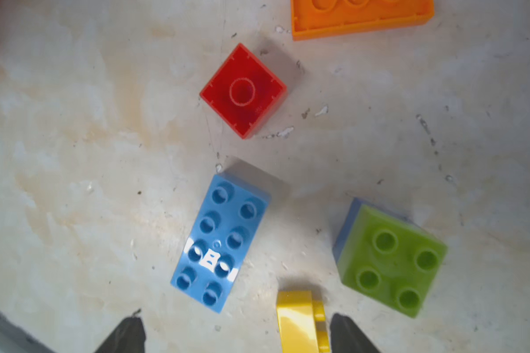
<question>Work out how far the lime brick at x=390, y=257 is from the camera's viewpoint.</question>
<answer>That's 12.2 centimeters.</answer>
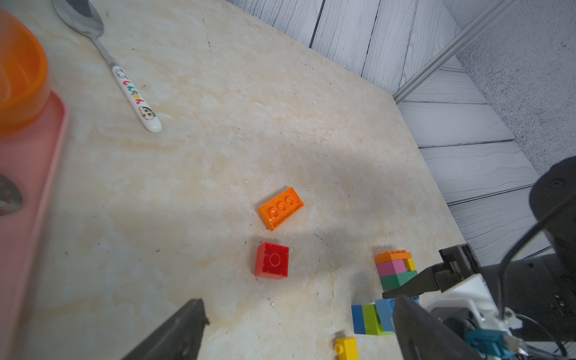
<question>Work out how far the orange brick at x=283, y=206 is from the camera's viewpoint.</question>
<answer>That's 26.9 centimeters.</answer>
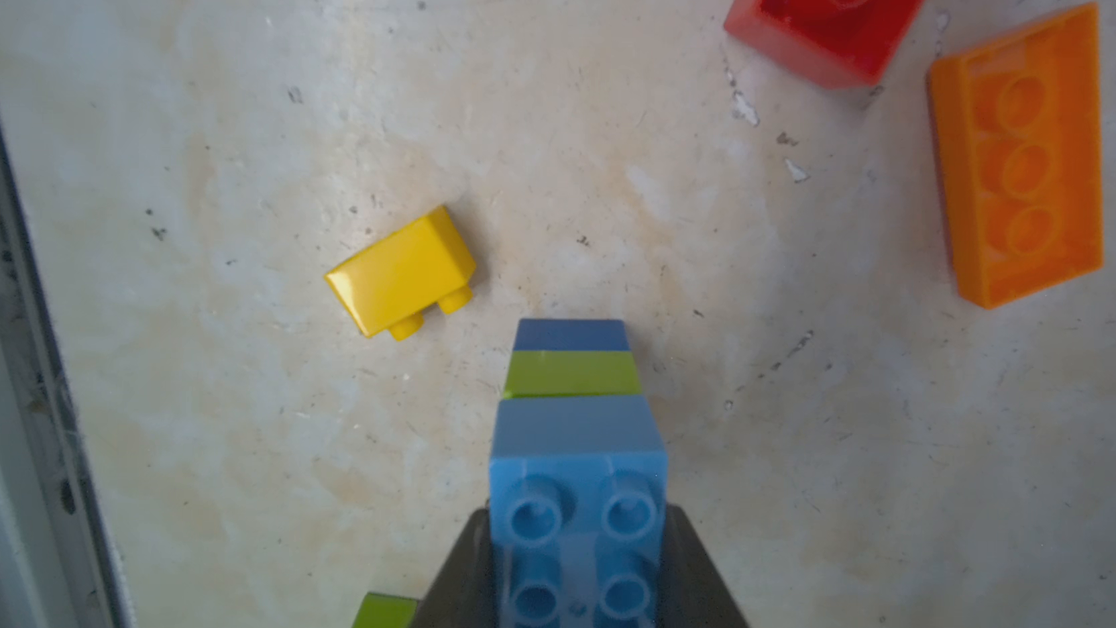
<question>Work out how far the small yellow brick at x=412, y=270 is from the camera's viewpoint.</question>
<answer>That's 11.5 centimeters.</answer>
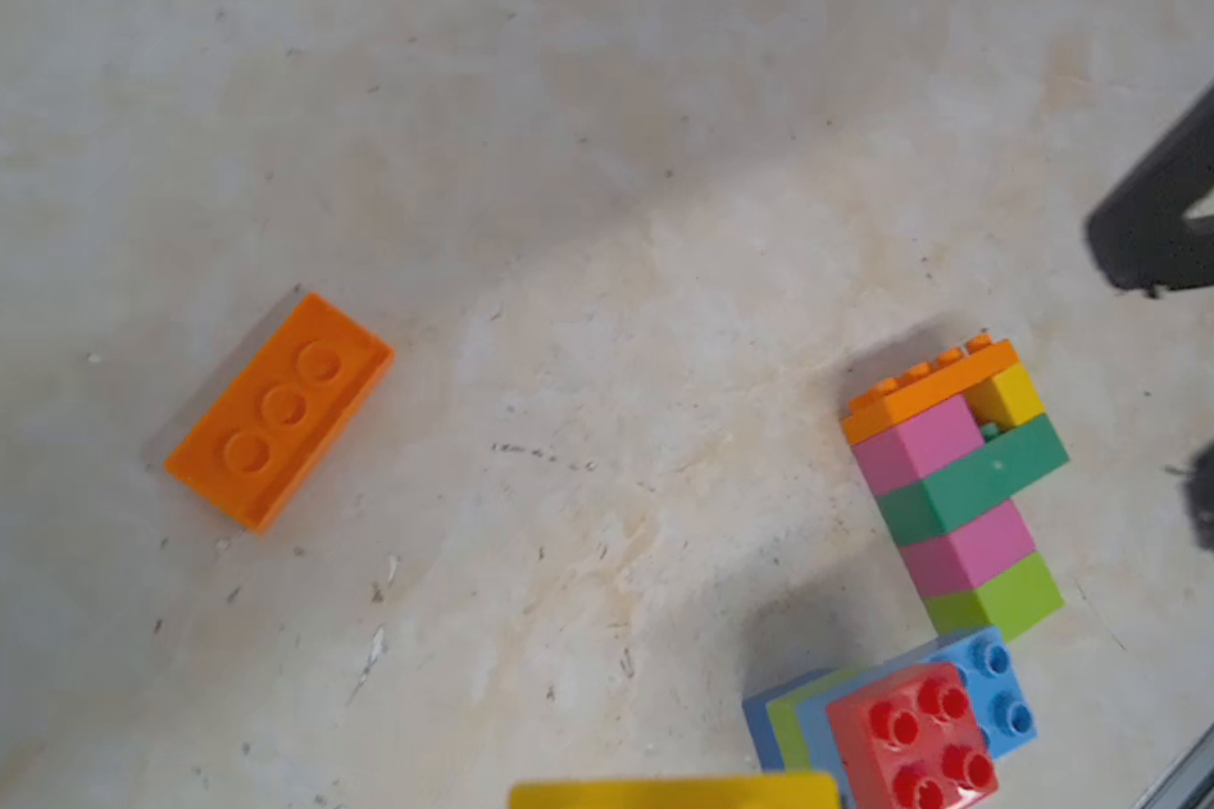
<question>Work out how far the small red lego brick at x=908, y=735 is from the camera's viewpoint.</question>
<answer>That's 21.5 centimeters.</answer>
